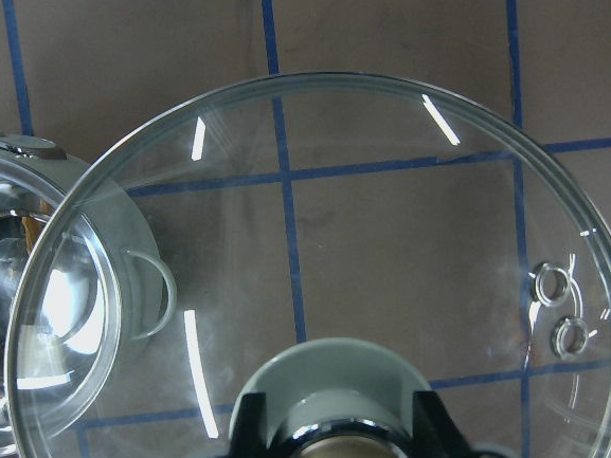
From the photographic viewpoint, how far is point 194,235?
460 millimetres

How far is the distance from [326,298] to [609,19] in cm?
39.8

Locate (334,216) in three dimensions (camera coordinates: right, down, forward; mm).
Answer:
(29, -13, 489)

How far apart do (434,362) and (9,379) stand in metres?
0.407

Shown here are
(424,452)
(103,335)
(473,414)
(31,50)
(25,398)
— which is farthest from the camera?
(473,414)

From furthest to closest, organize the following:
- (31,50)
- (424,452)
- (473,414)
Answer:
(473,414)
(31,50)
(424,452)

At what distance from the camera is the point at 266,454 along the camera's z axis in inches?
5.51

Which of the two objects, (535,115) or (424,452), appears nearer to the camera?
(424,452)

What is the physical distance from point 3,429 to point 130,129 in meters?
0.287

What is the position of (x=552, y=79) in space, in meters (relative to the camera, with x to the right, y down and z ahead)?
(0.247, -0.150, 0.491)

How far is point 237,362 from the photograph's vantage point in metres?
0.468

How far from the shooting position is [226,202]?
48.0cm

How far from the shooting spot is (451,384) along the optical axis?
0.502 m

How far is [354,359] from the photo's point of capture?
6.17 inches

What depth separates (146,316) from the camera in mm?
406

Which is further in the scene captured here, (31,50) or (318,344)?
(31,50)

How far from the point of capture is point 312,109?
18.35 inches

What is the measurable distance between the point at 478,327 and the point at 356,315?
12.4 centimetres

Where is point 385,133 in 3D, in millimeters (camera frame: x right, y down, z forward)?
(78, -92, 474)

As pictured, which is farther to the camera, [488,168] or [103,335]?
[488,168]

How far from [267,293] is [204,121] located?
331mm

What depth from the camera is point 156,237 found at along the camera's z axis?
42.1 cm

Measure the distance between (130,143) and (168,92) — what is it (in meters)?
0.322
